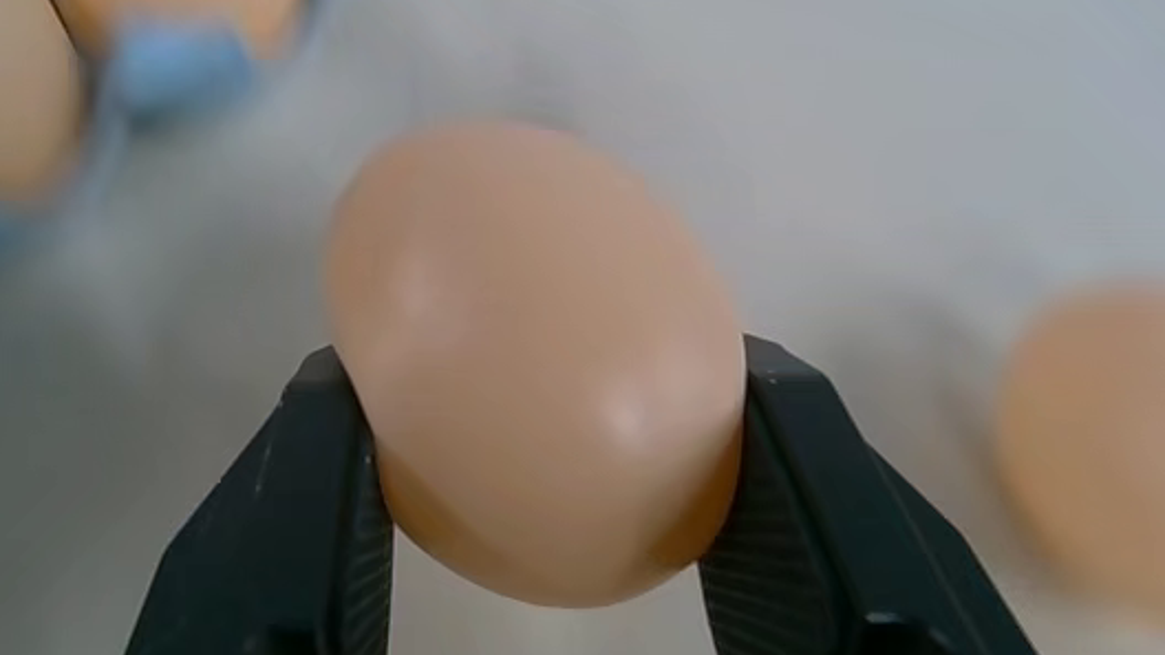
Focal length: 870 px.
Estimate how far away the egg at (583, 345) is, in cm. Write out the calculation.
Actual span ≈ 3.4 cm
Edge pixels: (366, 417), (729, 298)
Span in pixels = sqrt((729 - 366)^2 + (417 - 298)^2) = 382 px
Depth = focal length * actual span / span in pixels = 870 * 3.4 / 382 = 7.7 cm
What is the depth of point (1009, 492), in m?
0.14
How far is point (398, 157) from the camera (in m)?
0.08
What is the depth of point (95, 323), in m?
0.13
